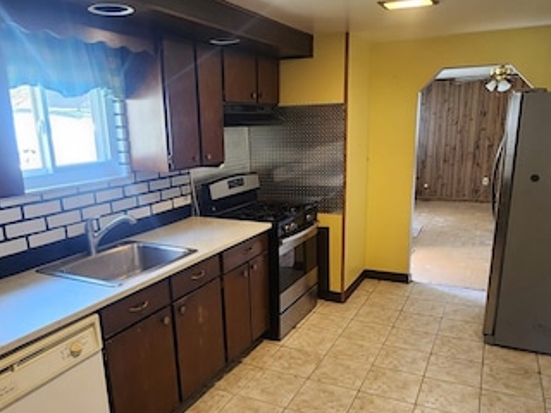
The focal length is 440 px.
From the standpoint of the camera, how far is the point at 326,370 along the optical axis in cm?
272

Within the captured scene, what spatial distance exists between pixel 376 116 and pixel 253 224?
5.90ft

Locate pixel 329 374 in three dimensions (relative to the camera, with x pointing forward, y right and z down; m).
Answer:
(2.68, 0.35, 1.08)

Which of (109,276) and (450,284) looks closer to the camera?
(109,276)

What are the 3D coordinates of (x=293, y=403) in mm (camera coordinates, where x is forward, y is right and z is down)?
(2394, 104, 1135)

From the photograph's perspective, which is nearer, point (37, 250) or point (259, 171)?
point (37, 250)

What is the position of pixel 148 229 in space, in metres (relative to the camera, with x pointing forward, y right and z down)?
(2.77, -0.80, 0.16)

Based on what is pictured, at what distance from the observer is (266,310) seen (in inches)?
120

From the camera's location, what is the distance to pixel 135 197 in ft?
8.74

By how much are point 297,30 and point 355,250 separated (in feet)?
6.20

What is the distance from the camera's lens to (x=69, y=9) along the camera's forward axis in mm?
2015

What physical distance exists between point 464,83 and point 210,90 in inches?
243

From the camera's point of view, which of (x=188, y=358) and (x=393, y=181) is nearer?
(x=188, y=358)

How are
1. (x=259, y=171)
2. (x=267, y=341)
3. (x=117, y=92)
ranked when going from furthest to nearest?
(x=259, y=171), (x=267, y=341), (x=117, y=92)

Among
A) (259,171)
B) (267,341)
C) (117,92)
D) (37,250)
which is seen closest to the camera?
(37,250)

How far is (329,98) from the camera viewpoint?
3.58m

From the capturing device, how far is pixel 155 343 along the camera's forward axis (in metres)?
2.05

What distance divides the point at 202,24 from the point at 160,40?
27cm

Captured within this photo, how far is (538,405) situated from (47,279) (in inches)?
103

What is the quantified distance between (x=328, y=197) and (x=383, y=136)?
33.5 inches

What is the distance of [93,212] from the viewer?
2.39m

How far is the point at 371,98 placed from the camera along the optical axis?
4.06 meters

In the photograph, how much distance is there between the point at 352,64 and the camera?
11.7 feet
